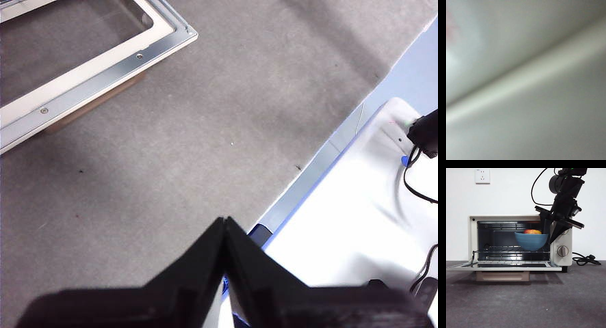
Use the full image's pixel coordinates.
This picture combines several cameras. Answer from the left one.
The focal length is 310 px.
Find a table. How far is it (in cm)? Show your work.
Location: (171, 157)
Edge pixels: (140, 80), (265, 210)
Apparent span = sqrt((265 - 140)^2 + (210 - 80)^2) = 180 px
True span ≈ 23.0 cm
Depth = focal length * true span / apparent span = 310 * 23.0 / 180 = 39.6 cm
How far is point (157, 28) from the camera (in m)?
0.38
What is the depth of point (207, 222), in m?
0.36
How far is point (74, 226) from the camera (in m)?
0.32
